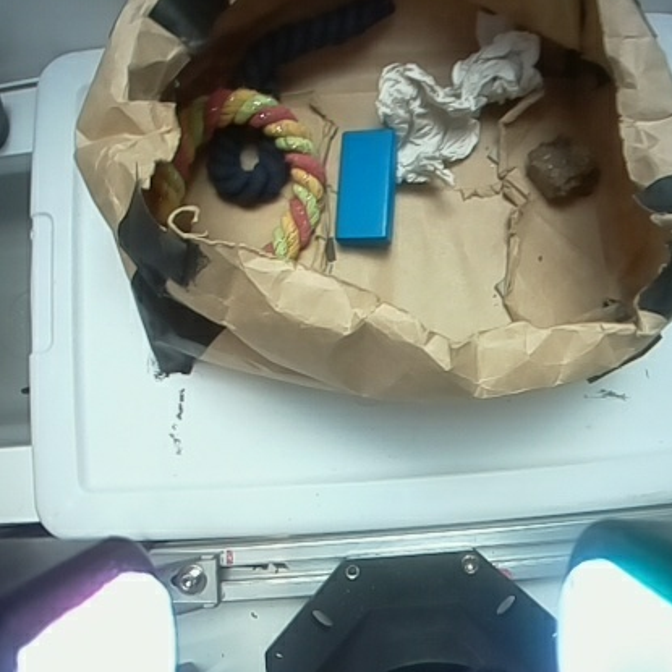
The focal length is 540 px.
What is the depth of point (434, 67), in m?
0.31
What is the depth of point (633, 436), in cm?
29.0
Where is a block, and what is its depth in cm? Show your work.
Location: (365, 187)
Edge pixels: (363, 247), (369, 130)
Size in pixels = √((369 − 363)² + (247 − 130)²) = 117 px
True size ≈ 6.5 cm
Distance = focal length × true size ÷ size in pixels = 540 × 6.5 ÷ 117 = 30.0 cm
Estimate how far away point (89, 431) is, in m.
0.30
